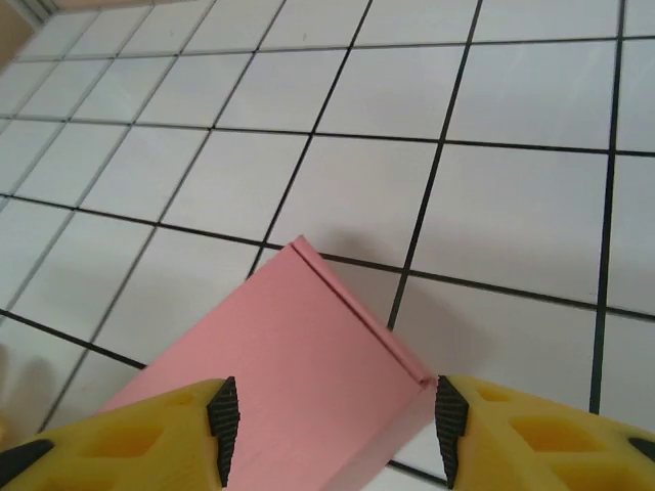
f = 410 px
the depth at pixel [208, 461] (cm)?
Approximately 7.5 centimetres

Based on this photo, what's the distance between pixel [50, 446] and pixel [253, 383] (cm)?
Approximately 13.1 centimetres

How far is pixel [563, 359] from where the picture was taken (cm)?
Approximately 19.3 centimetres

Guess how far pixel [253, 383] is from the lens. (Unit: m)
Approximately 0.189 metres

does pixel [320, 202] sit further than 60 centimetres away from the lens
No

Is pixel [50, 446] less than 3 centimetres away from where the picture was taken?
No

